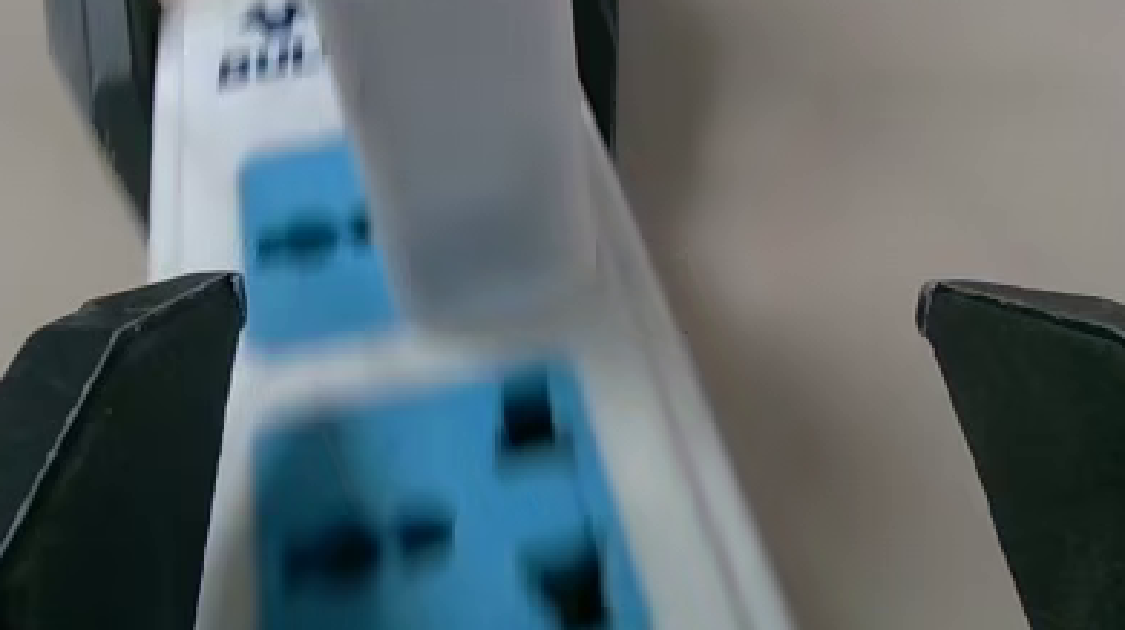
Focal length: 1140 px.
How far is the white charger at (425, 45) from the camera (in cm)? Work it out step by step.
Real span ≈ 2.4 cm
Edges: (329, 63), (570, 20)
Span in pixels = √((570 − 329)² + (63 − 20)²) = 245 px
Depth = focal length × real span / span in pixels = 1140 × 2.4 / 245 = 11.2 cm
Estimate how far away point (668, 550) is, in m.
0.105
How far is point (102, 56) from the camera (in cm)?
17.3
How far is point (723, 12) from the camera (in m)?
0.212
